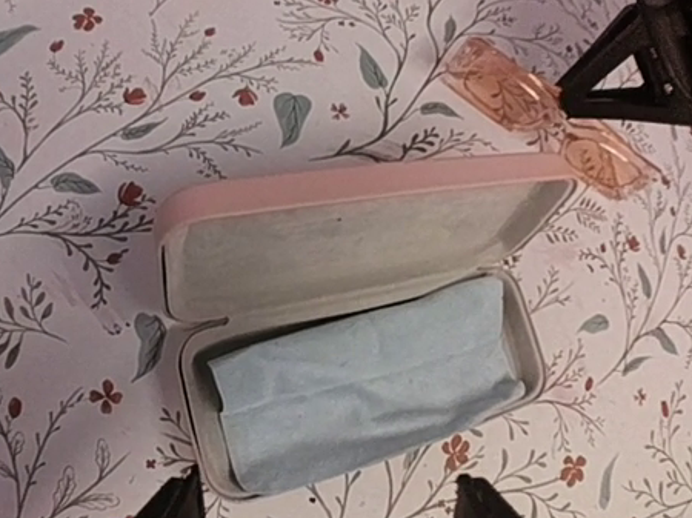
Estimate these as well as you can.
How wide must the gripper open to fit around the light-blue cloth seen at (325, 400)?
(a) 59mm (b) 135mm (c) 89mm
a
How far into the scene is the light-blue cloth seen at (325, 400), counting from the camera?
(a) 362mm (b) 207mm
b
